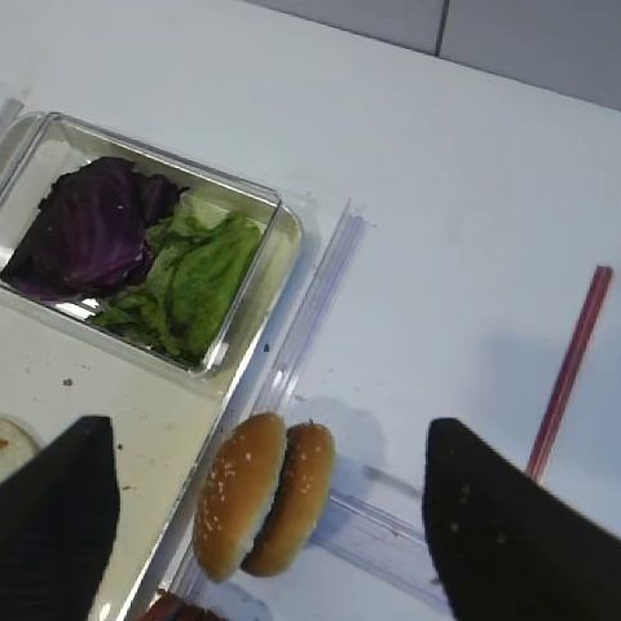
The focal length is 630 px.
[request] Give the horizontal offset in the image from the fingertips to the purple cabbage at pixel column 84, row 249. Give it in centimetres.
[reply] left 12.7 centimetres
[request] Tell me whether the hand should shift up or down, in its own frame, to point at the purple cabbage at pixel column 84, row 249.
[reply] down
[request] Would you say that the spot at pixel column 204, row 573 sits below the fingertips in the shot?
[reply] yes
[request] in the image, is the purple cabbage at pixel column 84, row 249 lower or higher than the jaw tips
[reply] higher
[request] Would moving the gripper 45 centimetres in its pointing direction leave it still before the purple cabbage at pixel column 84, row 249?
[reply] no
